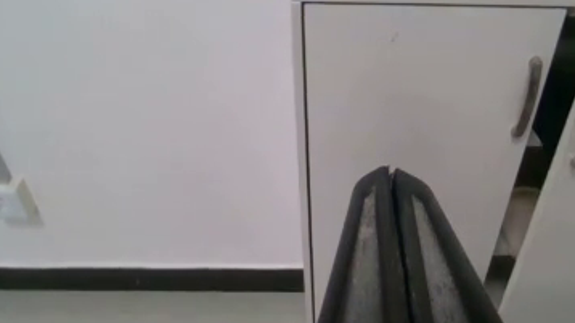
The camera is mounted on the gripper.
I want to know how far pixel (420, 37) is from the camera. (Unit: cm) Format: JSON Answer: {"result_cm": 46.6}
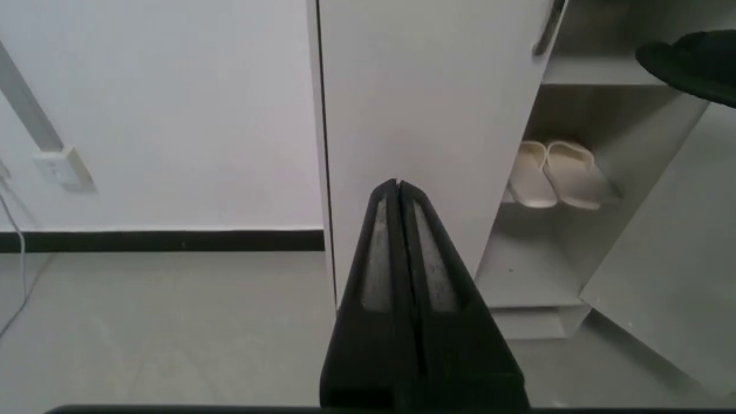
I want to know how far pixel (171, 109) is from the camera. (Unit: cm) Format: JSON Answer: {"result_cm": 69.7}
